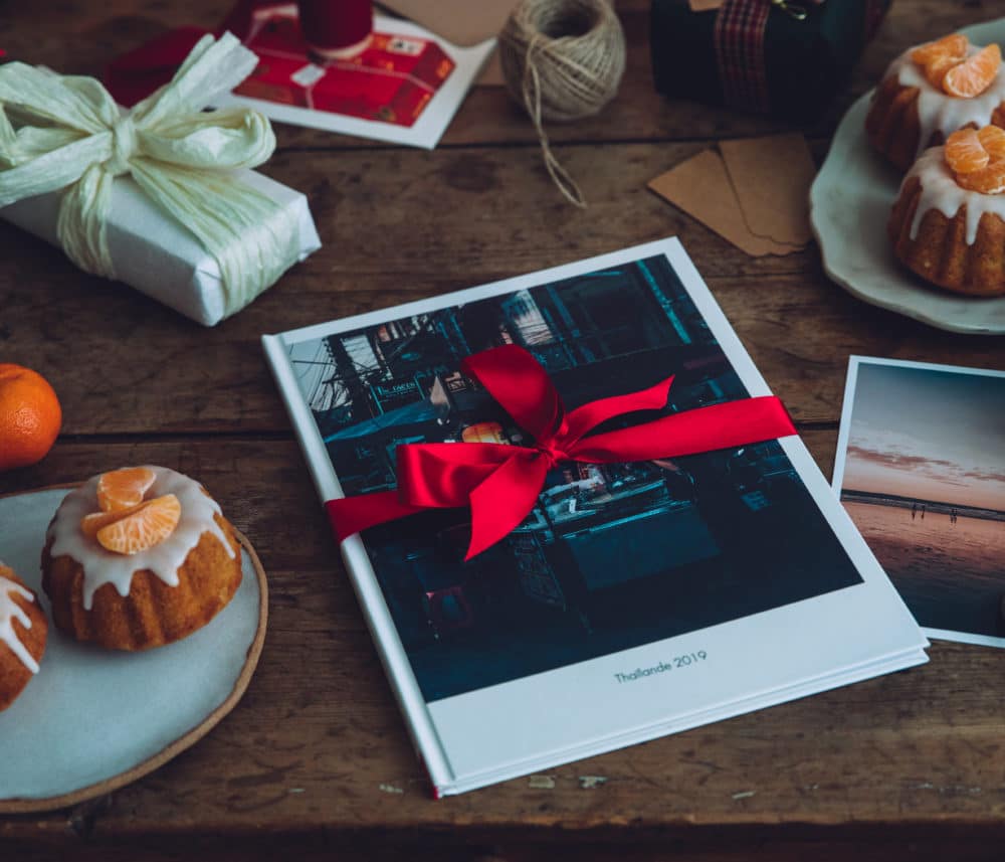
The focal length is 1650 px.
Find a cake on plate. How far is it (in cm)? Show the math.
Position in the image: (139, 559)
Edge pixels: (42, 583), (233, 535)
Size in the image = √((233 − 42)² + (583 − 535)²) = 197 px
Physical size ≈ 8.1 cm
Depth = focal length × physical size / size in the image = 1650 × 8.1 / 197 = 67.8 cm
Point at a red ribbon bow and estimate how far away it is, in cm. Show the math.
Position in the image: (554, 438)
Edge pixels: (329, 502), (775, 397)
Size in the image = √((775 − 329)² + (502 − 397)²) = 458 px
Physical size ≈ 21.1 cm
Depth = focal length × physical size / size in the image = 1650 × 21.1 / 458 = 76.0 cm
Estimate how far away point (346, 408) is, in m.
0.79
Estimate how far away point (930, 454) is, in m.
0.77
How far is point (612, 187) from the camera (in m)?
0.90
